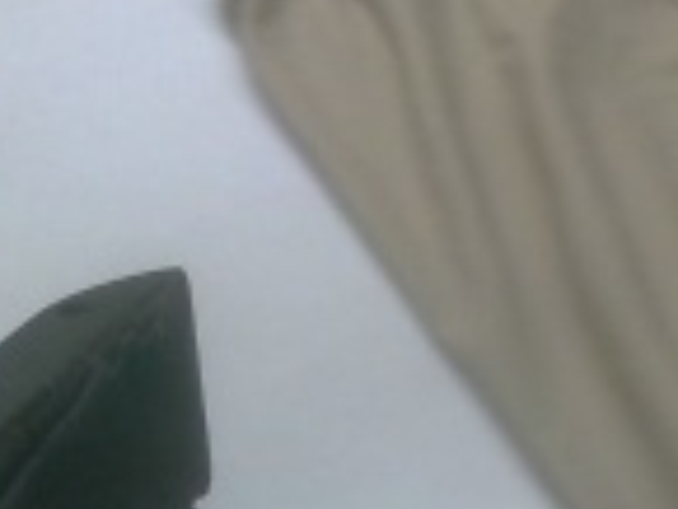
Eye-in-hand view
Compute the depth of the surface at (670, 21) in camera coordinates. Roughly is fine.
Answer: 0.31 m
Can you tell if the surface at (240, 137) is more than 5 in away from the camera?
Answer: yes
